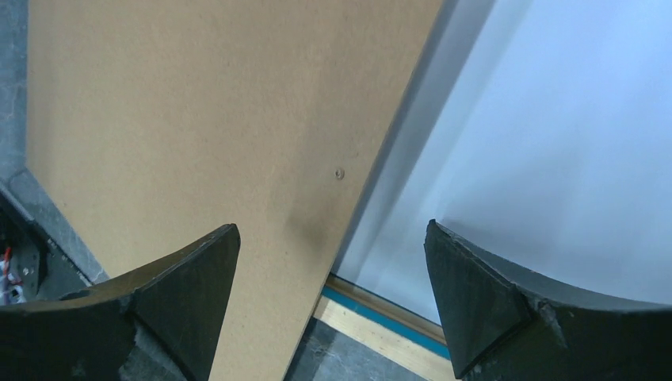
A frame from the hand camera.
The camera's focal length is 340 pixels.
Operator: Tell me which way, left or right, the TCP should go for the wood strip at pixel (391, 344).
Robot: right
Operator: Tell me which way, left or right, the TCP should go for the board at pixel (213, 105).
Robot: left
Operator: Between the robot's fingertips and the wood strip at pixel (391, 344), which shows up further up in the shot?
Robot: the robot's fingertips
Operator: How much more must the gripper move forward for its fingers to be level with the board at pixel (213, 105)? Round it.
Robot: 10 cm
